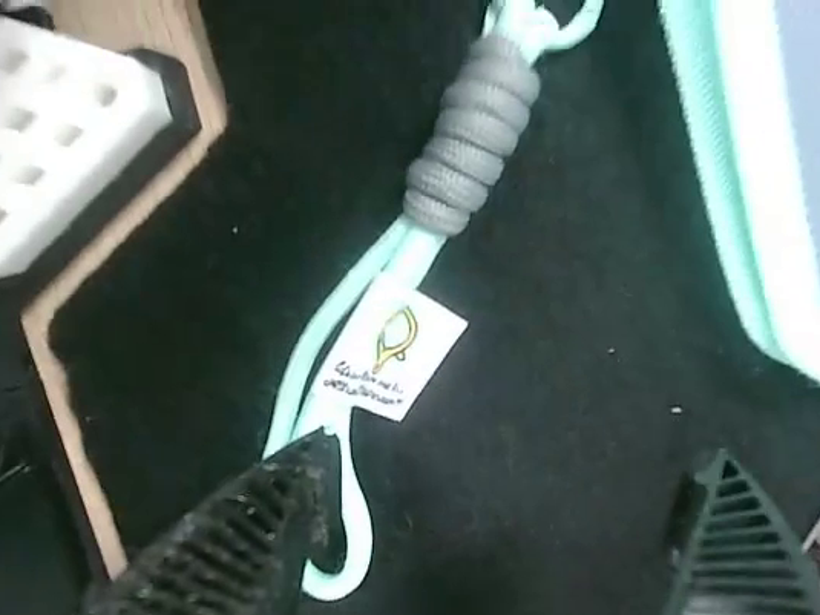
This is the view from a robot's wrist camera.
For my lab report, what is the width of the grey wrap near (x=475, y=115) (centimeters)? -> 1.7 cm
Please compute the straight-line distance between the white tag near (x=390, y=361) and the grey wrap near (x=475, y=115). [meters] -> 0.056 m
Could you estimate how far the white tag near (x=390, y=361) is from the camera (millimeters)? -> 159 mm
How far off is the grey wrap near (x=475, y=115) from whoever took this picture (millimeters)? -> 140 mm
